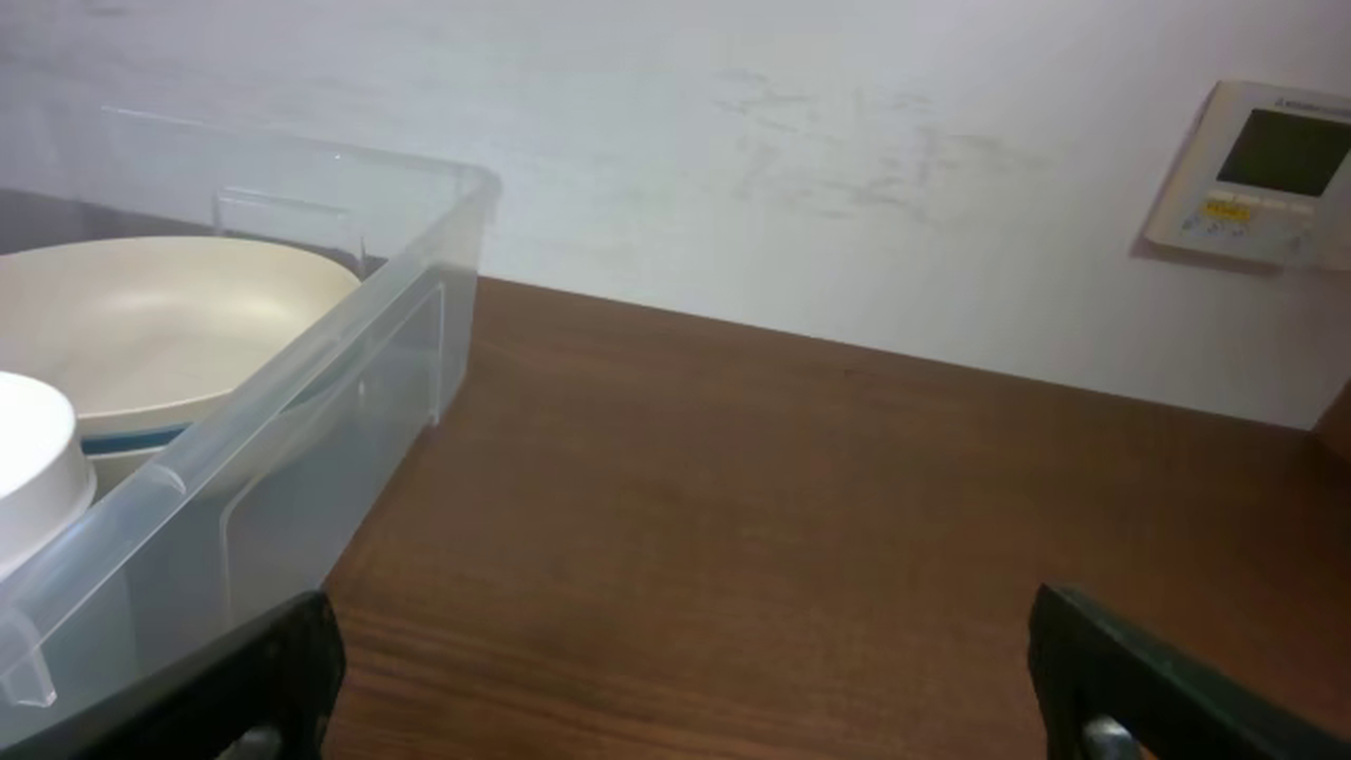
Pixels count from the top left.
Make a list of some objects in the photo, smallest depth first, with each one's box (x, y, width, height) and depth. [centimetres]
clear plastic bin: [0, 108, 498, 637], 21.8 cm
cream plate: [0, 236, 359, 205], 39.4 cm
white wall thermostat: [1144, 80, 207, 188], 53.2 cm

